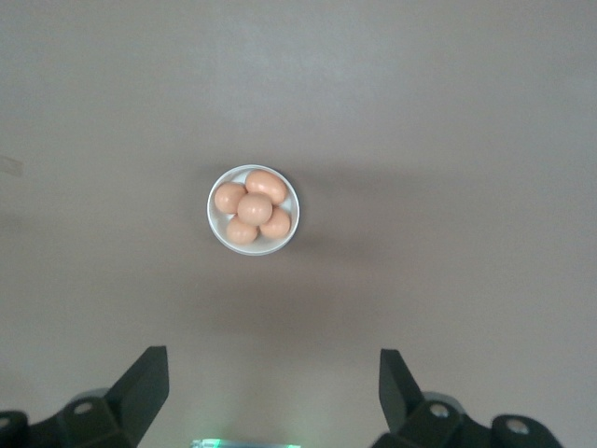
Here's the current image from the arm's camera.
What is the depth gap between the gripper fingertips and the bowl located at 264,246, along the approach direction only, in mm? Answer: 322mm.
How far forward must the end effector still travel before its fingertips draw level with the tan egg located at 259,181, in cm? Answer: 31.0cm.
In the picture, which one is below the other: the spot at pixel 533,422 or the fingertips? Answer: The spot at pixel 533,422.
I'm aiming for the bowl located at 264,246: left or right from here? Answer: Left.
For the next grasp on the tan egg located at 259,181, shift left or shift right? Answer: Left.
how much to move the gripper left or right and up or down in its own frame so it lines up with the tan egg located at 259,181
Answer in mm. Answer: Left: 39mm / up: 81mm.
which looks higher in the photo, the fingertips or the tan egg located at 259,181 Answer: The tan egg located at 259,181.
